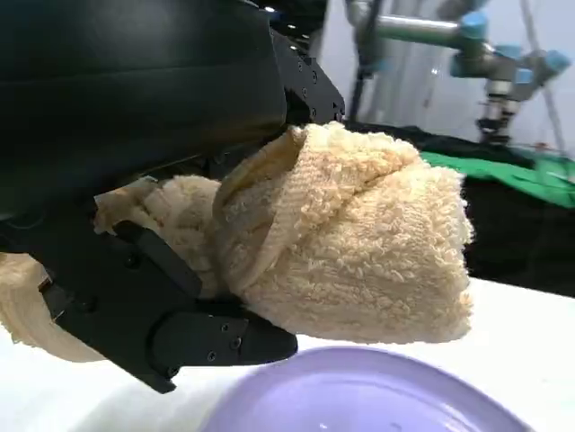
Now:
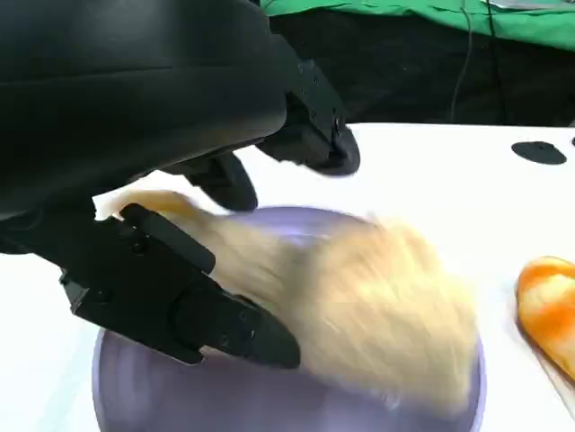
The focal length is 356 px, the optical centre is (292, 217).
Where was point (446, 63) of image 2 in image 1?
[524, 227]
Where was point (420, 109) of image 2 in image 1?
[494, 266]
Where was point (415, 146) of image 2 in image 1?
[506, 308]
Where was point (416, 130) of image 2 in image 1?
[503, 290]
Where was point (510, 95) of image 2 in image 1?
out of view
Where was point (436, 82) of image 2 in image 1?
[512, 243]
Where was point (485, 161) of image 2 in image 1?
out of view
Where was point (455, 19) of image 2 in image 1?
[535, 189]
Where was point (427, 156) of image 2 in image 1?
[521, 322]
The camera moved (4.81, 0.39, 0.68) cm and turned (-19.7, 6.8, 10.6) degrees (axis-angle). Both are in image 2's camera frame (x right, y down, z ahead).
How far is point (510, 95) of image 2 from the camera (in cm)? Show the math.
In image 1: out of view, so can't triangulate
Depth ≈ 70.4 cm
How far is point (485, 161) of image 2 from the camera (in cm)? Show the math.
In image 1: out of view, so can't triangulate
Depth ≈ 38.6 cm
